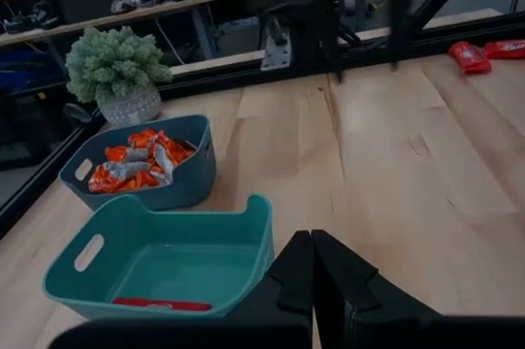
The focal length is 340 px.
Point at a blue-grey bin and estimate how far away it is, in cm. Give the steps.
Position in the image: (188, 190)
Opposite edges: (63, 181), (214, 156)
Size in pixels = sqrt((214 - 63)^2 + (181 - 156)^2) = 153 px
Physical size ≈ 15.5 cm
Distance = focal length * physical size / size in pixels = 340 * 15.5 / 153 = 34.4 cm
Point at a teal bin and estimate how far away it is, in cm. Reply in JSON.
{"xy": [188, 257], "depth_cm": 29.6}
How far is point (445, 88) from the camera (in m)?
0.441
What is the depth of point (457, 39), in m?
0.516
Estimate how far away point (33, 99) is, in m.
2.057
